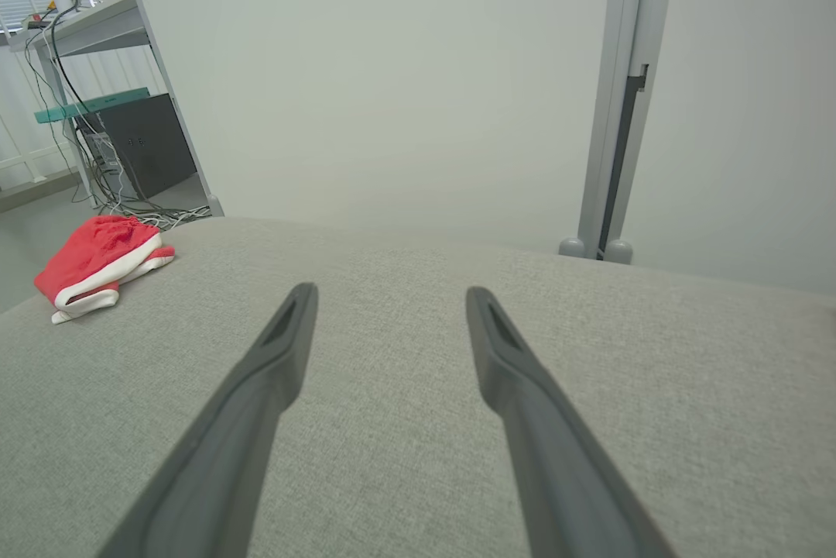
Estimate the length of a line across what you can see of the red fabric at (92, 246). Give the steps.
Actual size ~ 14.1 cm
Endpoints: (35, 285), (135, 218)
Apparent size = sqrt((135 - 35)**2 + (285 - 218)**2) = 120 px
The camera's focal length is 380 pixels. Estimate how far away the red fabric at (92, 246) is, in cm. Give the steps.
Distance from the camera = focal length * actual size / apparent size = 380 * 14.1 / 120 = 44.6 cm
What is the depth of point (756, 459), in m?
0.172
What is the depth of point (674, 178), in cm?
51.6
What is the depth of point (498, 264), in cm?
36.5
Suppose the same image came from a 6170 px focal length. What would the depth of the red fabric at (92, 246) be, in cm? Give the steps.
Distance from the camera = focal length * actual size / apparent size = 6170 * 14.1 / 120 = 725.0 cm
